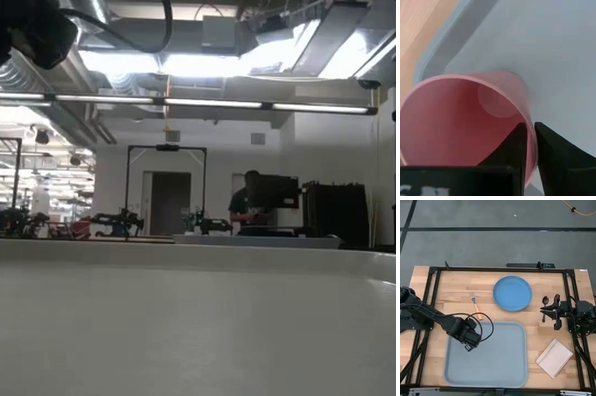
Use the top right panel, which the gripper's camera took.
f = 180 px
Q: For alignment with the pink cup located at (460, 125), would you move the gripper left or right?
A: Left.
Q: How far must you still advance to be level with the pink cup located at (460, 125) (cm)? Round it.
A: Approximately 3 centimeters.
